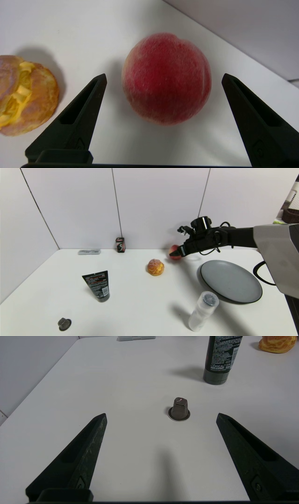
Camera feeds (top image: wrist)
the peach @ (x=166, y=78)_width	0.067 m.
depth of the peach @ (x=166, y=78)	0.094 m.
